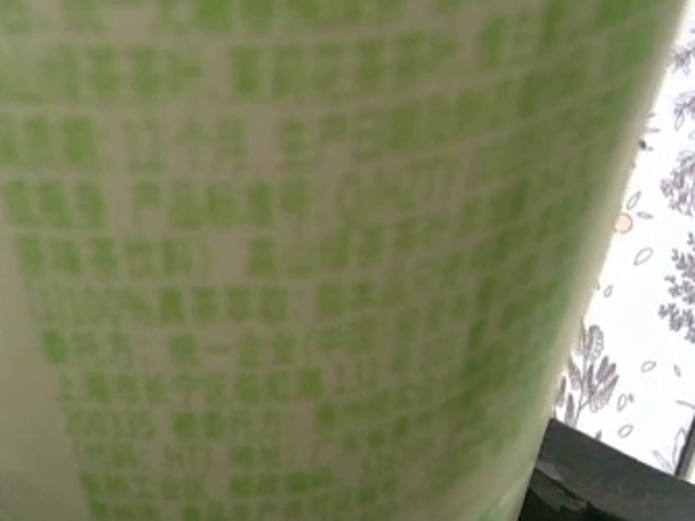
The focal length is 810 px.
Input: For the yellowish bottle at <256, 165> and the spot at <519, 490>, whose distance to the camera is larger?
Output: The spot at <519, 490> sits farther back.
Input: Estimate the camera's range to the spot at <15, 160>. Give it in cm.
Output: It's about 4.7 cm away.
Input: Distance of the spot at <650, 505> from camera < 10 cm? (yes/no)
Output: Yes.
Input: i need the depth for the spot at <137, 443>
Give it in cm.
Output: It's roughly 6.0 cm from the lens.
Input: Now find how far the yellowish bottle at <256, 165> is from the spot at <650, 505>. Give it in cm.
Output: Close to 5.2 cm.
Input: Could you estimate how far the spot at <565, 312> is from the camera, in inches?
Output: Estimated at 2.7 in.
